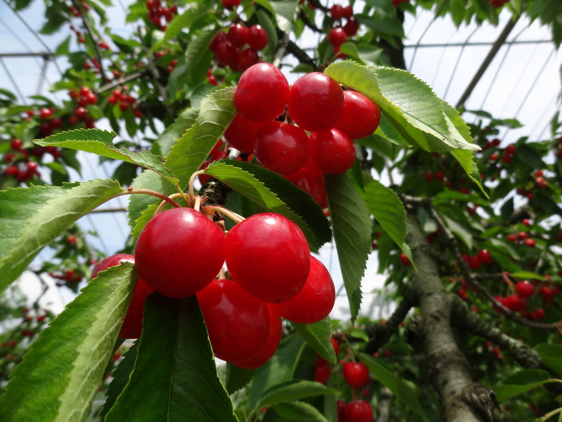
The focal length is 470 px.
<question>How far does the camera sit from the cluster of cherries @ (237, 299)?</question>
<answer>0.123m</answer>
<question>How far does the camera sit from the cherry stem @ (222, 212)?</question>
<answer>0.135m</answer>
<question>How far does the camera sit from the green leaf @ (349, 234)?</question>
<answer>0.166m</answer>
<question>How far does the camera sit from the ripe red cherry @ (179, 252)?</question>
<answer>0.111m</answer>
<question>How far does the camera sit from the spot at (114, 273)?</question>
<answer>0.117m</answer>
